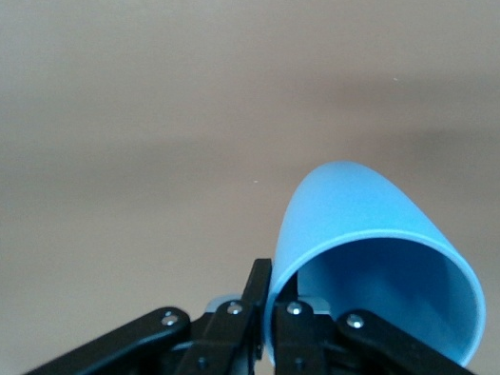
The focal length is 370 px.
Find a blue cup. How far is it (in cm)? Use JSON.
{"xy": [371, 246], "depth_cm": 22.5}
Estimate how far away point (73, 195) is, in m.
0.45
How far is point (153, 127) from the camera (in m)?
0.42
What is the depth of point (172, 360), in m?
0.11
